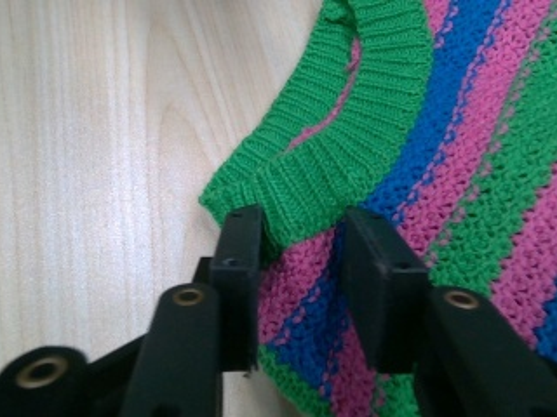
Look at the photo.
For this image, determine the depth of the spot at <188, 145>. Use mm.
130
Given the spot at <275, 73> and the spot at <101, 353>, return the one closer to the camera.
spot at <101, 353>
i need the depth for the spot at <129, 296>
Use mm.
113
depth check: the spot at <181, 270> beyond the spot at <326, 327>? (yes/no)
Yes
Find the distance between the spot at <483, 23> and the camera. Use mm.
132
